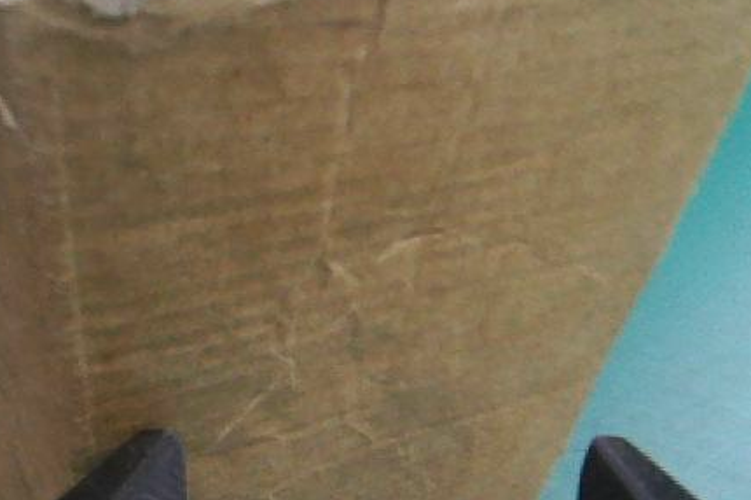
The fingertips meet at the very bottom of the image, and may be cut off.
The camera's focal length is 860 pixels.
Is the fingertip distance to the box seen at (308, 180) shorter than 7cm?
yes

